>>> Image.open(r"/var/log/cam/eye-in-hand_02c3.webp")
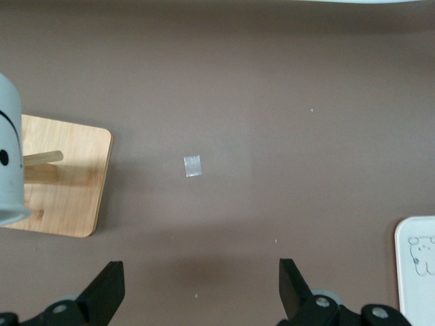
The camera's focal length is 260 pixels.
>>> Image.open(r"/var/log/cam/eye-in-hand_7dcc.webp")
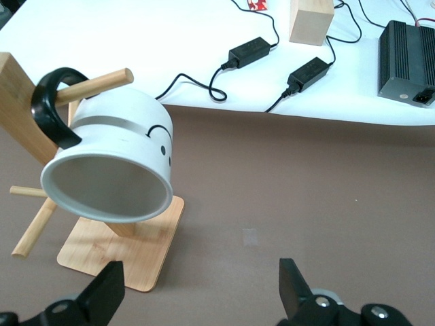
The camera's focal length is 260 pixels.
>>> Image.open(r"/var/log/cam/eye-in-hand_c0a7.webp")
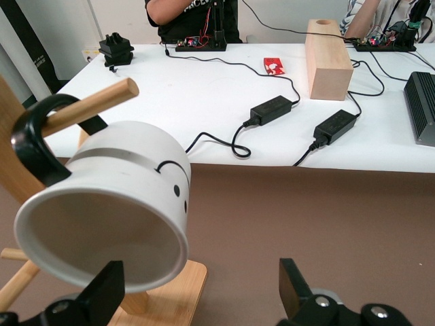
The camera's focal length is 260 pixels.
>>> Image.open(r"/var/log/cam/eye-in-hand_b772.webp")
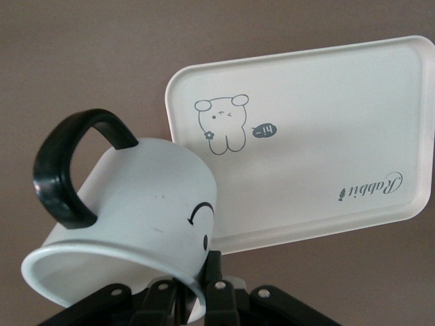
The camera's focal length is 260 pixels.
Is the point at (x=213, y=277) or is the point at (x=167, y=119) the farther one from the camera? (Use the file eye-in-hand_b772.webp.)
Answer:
My answer is the point at (x=167, y=119).
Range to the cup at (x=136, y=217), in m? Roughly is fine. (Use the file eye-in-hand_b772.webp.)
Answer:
Close to 0.11 meters.
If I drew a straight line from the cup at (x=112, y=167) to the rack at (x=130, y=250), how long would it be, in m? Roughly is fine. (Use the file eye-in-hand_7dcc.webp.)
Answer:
It comes to 0.23 meters.
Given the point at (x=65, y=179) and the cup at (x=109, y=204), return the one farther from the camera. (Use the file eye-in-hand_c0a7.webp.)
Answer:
The cup at (x=109, y=204).
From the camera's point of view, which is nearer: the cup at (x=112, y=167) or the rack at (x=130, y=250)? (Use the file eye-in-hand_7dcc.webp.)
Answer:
Looks like the cup.
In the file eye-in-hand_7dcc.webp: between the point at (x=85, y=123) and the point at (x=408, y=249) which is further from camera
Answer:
The point at (x=408, y=249), I'd say.
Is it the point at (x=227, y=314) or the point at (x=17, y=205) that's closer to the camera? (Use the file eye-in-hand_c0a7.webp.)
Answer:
The point at (x=227, y=314), it seems.
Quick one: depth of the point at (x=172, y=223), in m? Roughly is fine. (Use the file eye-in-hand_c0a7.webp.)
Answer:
0.14 meters or so.
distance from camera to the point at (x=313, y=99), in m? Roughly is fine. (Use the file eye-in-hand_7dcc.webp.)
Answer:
It's roughly 0.63 meters from the lens.
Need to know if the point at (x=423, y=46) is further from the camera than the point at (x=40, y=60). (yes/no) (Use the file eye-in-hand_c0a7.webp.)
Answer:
No
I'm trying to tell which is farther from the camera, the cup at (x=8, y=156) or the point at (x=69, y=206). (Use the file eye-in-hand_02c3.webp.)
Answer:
The point at (x=69, y=206) is the more distant one.
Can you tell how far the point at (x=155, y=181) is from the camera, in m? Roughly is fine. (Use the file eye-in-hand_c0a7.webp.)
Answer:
About 0.15 meters from the camera.
